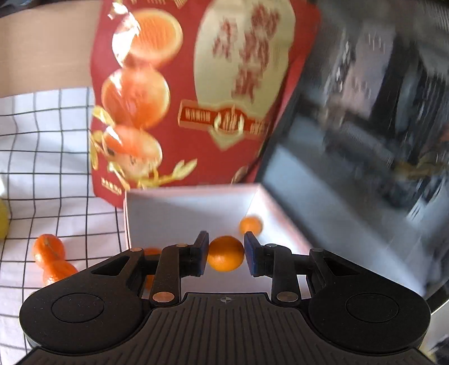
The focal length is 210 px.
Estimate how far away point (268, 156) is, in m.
0.35
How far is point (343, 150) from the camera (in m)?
0.28
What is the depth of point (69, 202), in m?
0.26
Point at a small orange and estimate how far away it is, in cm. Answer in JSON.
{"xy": [226, 252], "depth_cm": 12.6}
